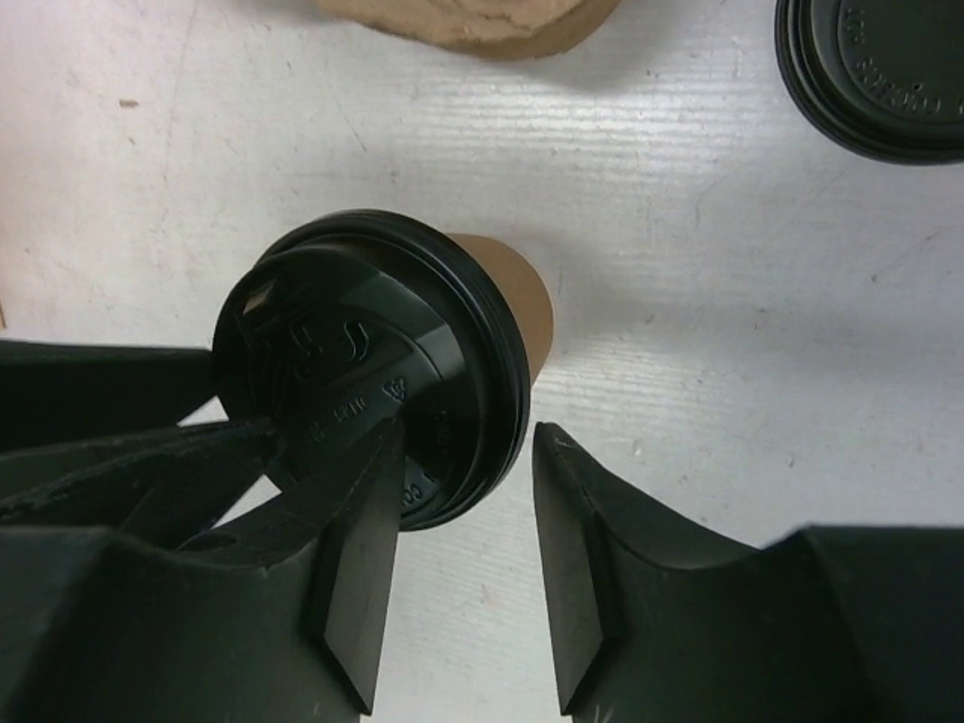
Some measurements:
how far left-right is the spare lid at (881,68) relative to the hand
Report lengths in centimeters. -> 11.2 centimeters right, approximately.
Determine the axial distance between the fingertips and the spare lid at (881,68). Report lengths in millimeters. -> Around 81 millimeters forward.
